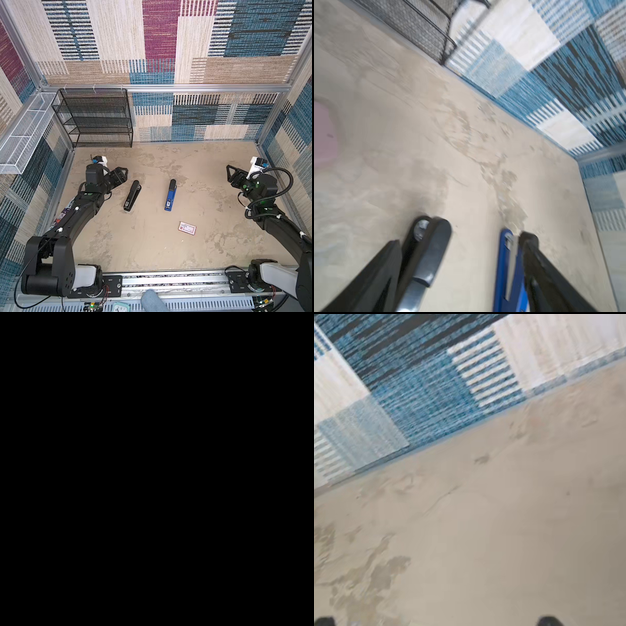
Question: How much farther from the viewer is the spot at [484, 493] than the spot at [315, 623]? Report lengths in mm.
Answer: 325 millimetres.

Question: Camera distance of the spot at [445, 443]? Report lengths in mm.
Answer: 515 millimetres.

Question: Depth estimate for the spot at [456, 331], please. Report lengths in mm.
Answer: 449 millimetres.

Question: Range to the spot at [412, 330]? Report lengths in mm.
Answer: 449 millimetres.

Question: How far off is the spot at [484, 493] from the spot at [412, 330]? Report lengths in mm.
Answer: 228 millimetres.

